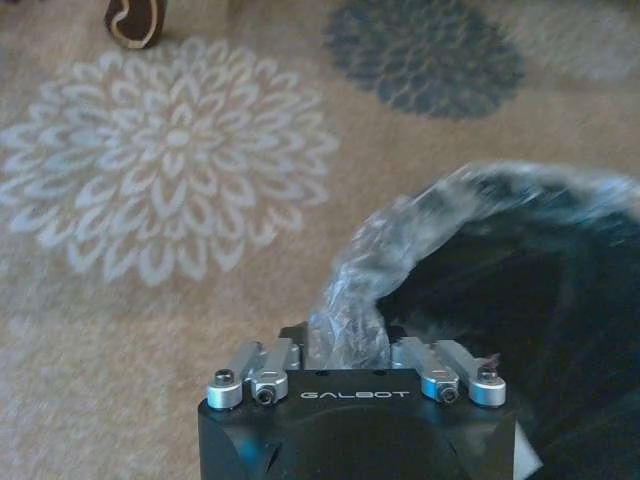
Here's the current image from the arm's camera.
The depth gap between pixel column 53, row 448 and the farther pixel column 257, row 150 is 19.8 centimetres.
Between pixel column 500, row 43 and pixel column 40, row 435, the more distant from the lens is pixel column 500, row 43.
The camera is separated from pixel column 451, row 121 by 64.0 centimetres.
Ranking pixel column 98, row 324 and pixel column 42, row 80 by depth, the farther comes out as pixel column 42, row 80.
